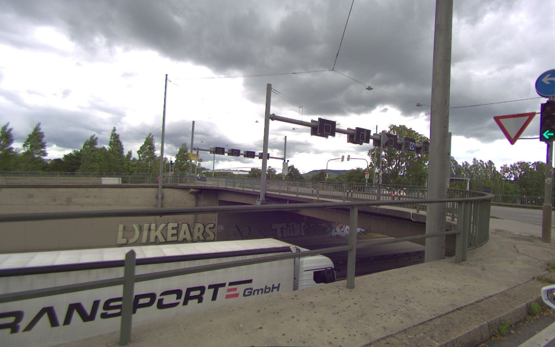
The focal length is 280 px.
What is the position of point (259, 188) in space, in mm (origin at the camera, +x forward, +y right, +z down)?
(20954, -1491, 913)

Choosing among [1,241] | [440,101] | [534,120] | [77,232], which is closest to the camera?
[440,101]

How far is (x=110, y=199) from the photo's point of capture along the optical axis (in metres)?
29.0

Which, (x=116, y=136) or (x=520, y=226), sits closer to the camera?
(x=520, y=226)

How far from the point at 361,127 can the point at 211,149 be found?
108ft

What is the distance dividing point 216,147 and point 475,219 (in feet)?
162

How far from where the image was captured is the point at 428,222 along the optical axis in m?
5.05

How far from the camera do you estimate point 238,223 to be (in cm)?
3573

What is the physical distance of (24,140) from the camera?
34.8 metres

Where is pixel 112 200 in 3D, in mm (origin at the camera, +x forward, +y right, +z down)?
(29056, -17036, 2483)

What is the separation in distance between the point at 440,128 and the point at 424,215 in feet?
4.95

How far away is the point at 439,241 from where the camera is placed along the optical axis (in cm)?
1150

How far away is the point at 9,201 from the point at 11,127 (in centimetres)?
2010

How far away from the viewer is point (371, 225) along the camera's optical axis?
14465 millimetres

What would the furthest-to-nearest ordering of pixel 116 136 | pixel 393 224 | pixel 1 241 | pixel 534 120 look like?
pixel 116 136, pixel 1 241, pixel 393 224, pixel 534 120

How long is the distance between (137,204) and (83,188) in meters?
5.08

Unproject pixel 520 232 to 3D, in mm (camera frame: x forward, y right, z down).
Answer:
(7210, 6109, 1392)

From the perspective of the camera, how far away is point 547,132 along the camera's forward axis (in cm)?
644

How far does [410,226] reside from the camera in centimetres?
1266

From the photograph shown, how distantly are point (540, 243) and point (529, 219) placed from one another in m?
5.56

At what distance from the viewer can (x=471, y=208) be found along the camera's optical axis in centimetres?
505

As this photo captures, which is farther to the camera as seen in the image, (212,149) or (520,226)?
(212,149)
